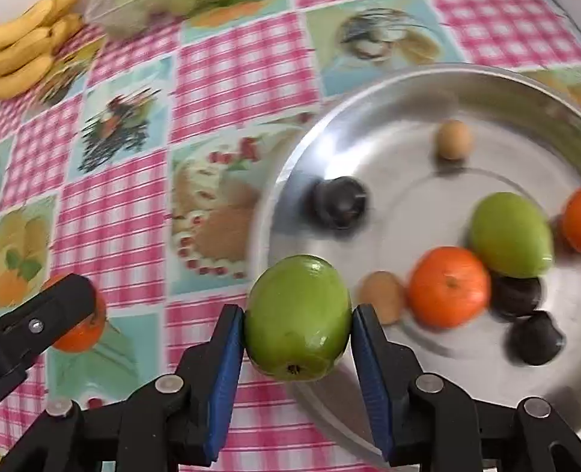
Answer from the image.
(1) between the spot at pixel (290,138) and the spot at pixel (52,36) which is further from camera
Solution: the spot at pixel (52,36)
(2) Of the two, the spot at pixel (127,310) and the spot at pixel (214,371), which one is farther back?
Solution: the spot at pixel (127,310)
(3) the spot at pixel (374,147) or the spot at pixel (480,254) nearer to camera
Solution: the spot at pixel (480,254)
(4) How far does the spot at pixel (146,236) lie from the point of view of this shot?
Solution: 25.0 centimeters
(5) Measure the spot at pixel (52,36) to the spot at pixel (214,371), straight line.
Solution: 50.9 centimeters
